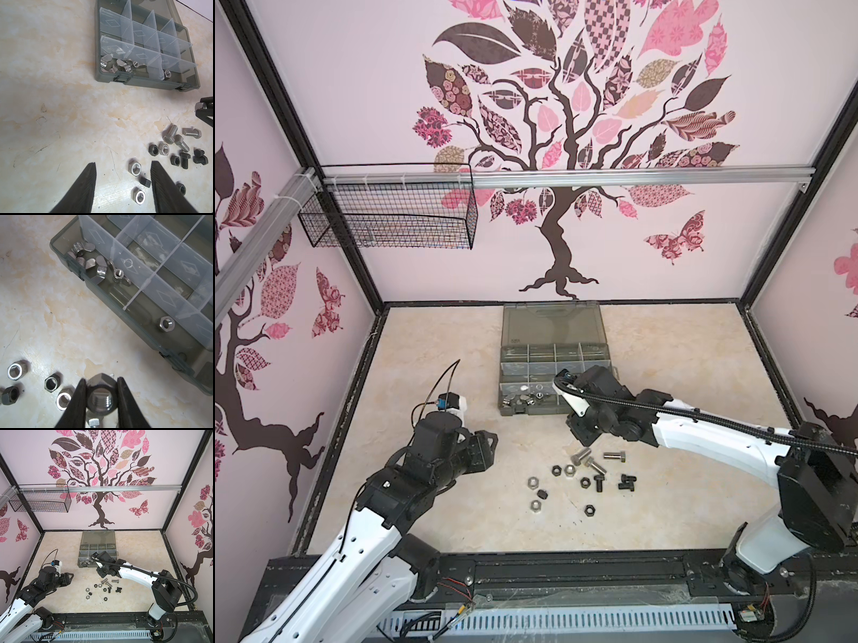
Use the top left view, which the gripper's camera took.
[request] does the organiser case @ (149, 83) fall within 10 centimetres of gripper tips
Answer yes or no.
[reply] no
